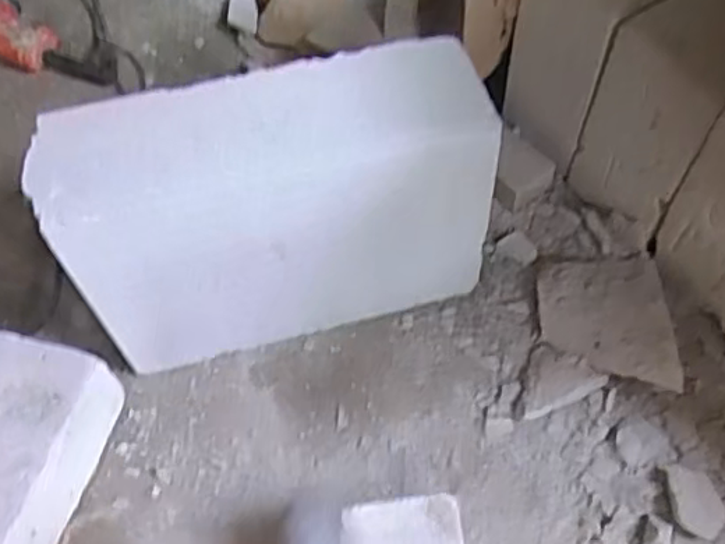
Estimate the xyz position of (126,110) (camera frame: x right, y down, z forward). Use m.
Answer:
(-0.156, -0.106, 0.519)

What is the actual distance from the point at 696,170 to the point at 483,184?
16.0 cm

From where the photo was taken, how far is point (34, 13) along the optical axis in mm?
853

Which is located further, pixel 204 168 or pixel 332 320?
pixel 332 320

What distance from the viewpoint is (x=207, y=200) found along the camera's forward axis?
494 millimetres

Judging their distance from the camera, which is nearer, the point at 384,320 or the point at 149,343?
the point at 149,343

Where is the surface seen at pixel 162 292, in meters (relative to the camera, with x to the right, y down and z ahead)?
(-0.137, 0.014, 0.537)

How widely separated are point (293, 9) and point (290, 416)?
433mm

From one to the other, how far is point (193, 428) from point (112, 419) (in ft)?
0.201

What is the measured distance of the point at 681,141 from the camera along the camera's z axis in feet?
1.848

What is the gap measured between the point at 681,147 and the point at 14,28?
0.650 meters

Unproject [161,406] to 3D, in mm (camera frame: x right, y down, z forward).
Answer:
(-159, 106, 618)

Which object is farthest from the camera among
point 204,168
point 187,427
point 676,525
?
point 187,427

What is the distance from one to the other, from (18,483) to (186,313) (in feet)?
0.506

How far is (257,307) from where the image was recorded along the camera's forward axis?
0.582m

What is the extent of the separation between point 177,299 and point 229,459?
0.136m

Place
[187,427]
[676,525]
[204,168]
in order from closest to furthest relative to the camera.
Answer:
[204,168], [676,525], [187,427]

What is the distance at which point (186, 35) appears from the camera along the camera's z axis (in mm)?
839

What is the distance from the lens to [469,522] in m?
0.564

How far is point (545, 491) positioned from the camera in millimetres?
572

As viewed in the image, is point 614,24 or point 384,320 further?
point 384,320

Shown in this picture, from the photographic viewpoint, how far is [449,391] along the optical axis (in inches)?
24.33

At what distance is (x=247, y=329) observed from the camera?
60.0 centimetres
